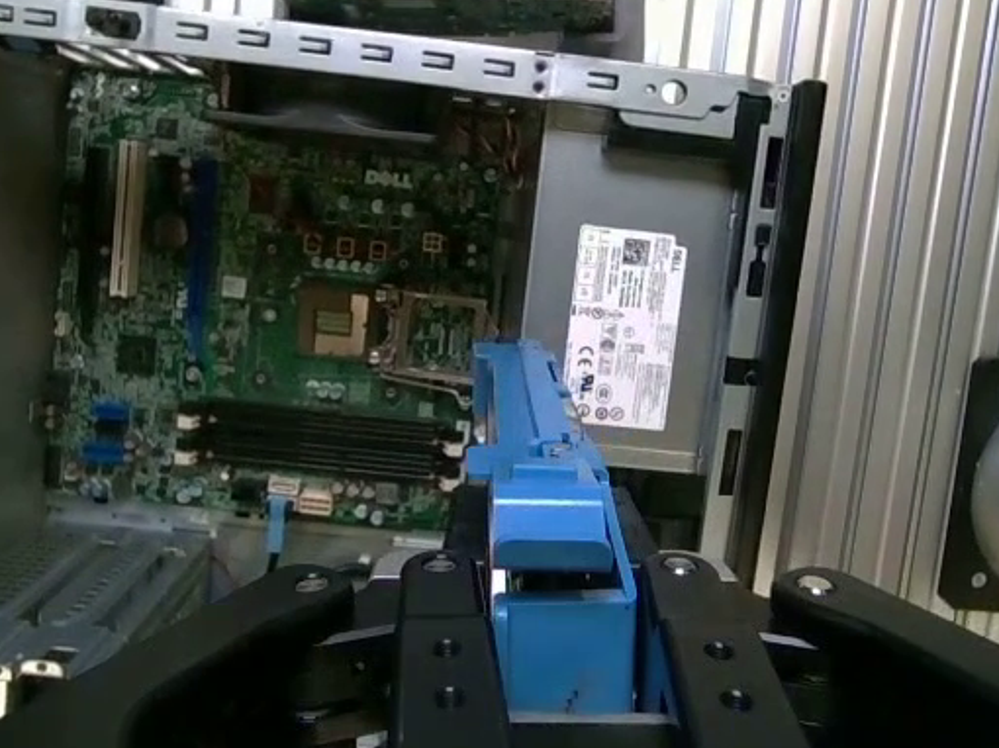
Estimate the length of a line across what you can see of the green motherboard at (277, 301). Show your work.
Actual size ≈ 24.4 cm
Opposite edges: (59, 284), (490, 319)
Apparent size = √((490 - 59)² + (319 - 284)²) = 432 px
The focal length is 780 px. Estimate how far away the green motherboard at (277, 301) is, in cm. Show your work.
Depth = focal length × actual size / apparent size = 780 × 24.4 / 432 = 44.1 cm
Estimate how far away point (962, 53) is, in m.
0.45
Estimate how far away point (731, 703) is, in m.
0.08
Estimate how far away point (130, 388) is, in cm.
44.1
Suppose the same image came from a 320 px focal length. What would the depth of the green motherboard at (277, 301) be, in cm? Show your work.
Depth = focal length × actual size / apparent size = 320 × 24.4 / 432 = 18.1 cm
